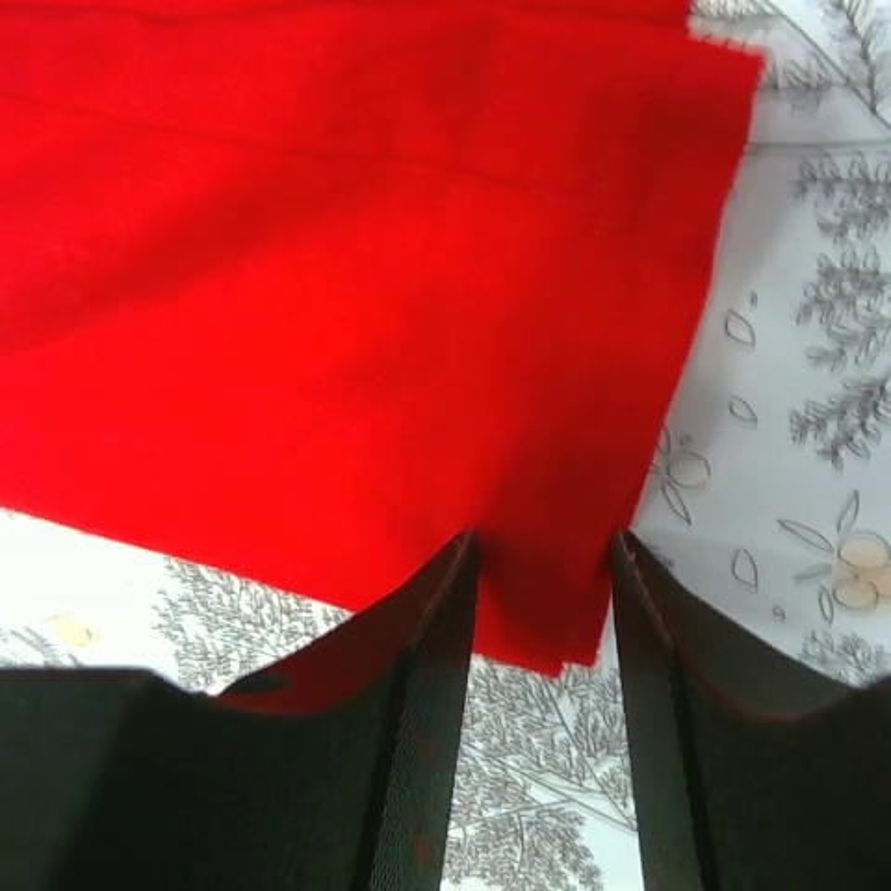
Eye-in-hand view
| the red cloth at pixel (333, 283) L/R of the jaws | left |
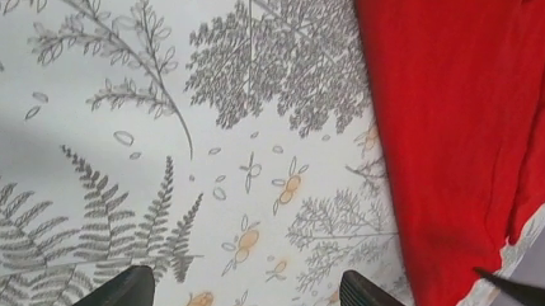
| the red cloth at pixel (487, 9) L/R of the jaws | right |
